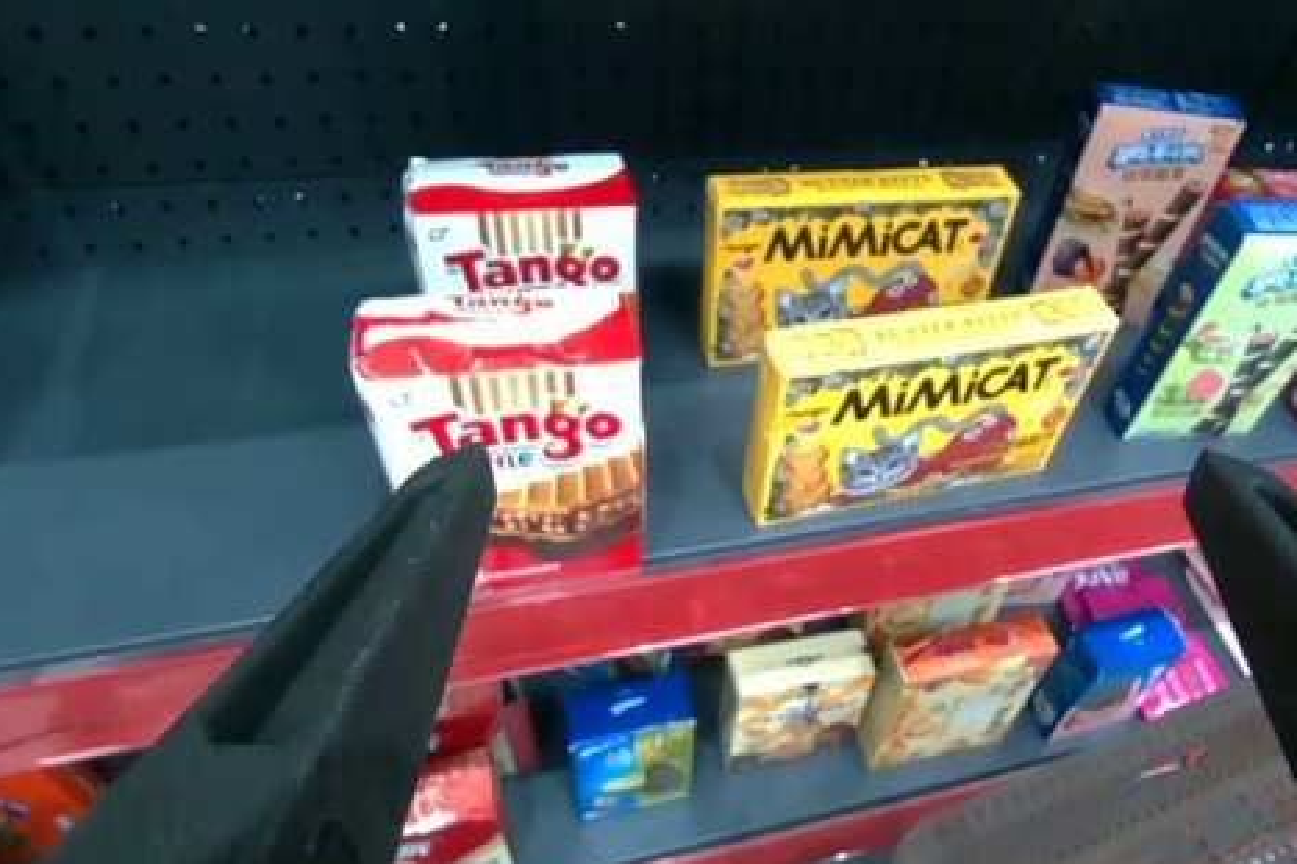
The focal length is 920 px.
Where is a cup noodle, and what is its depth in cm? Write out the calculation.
Pixel: (517, 223)
Endpoints: (407, 225), (635, 221)
Size in the image = sqrt((635 - 407)^2 + (225 - 221)^2) = 228 px
Actual size: about 9.9 cm
Depth = focal length * actual size / size in the image = 920 * 9.9 / 228 = 39.9 cm
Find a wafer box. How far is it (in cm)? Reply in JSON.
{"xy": [1281, 262], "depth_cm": 45.0}
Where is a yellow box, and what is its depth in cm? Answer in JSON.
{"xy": [845, 245], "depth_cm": 51.4}
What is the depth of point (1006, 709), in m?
0.871
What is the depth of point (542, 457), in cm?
36.9
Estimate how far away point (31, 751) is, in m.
0.393
